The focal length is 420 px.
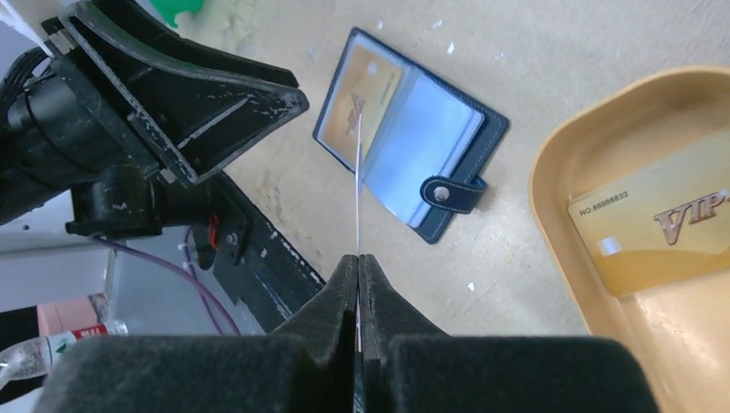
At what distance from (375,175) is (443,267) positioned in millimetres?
88

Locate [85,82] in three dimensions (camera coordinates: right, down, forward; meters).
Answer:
(-0.139, -0.062, 0.206)

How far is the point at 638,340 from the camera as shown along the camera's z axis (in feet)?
0.696

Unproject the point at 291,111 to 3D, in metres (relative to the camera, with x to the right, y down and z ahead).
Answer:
(-0.044, -0.057, 0.249)

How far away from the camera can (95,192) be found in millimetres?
407

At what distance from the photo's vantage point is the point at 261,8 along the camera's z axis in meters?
0.436

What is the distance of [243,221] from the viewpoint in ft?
1.540

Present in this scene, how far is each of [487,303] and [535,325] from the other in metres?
0.034

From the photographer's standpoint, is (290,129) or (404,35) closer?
(404,35)

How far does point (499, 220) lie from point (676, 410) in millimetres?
133

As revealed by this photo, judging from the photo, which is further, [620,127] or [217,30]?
[217,30]

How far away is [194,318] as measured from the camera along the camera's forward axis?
58.4 centimetres

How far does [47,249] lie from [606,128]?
0.967 metres

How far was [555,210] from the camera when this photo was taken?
0.735 ft

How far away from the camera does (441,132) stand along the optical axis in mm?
283

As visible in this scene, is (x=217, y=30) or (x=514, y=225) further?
(x=217, y=30)

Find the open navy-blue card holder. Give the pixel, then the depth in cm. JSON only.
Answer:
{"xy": [408, 144], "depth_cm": 30.3}

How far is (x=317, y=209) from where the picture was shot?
0.396 m
